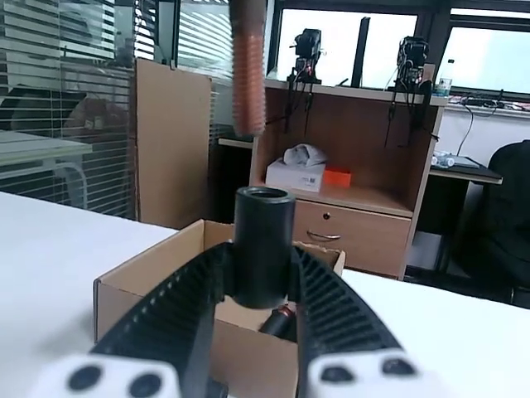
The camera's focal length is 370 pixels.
Q1. Estimate the physical length of the upright black sleeve from the picture. Measure in cm. Use a full sentence.
A1. The object referred to as the upright black sleeve is roughly 4.1 centimeters long.

Q2. Measure the upright black sleeve located at (264, 245) to the box located at (137, 276), straight line. Measure in cm. Use a full sentence.
A2. A string stretched from the upright black sleeve to the box would measure 21.4 centimeters.

Q3. Depth check: which is nearer the camera, the box or the upright black sleeve? Use a full sentence.
A3. Between the box and the upright black sleeve, the one that comes first in depth is the upright black sleeve.

Q4. How wide is the upright black sleeve, so I know how far to open the claw? Measure in cm. Use a full sentence.
A4. Side to side, the width of the upright black sleeve is about 2.0 centimeters.

